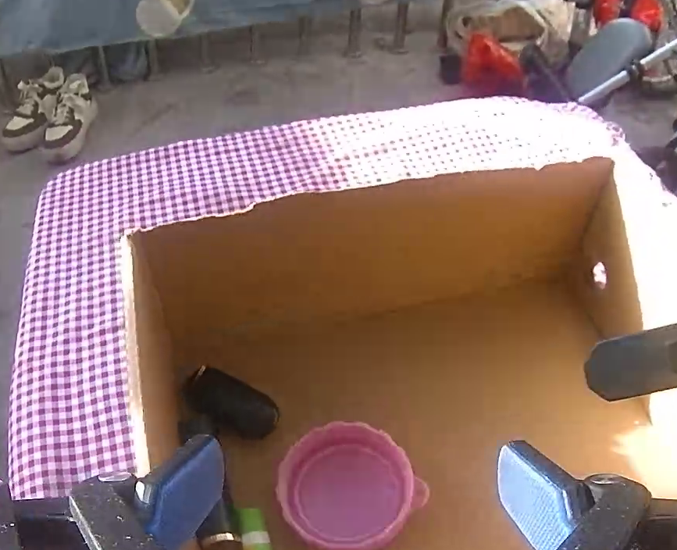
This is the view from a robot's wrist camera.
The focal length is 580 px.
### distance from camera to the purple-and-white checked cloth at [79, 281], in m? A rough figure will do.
It's roughly 0.39 m from the lens.

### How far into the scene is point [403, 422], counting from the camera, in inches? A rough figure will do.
13 in from the camera.

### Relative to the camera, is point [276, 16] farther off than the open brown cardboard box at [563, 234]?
Yes.

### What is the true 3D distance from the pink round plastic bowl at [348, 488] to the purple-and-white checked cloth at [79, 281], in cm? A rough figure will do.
24 cm

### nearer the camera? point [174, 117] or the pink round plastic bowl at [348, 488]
Should be the pink round plastic bowl at [348, 488].

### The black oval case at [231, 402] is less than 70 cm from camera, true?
Yes.

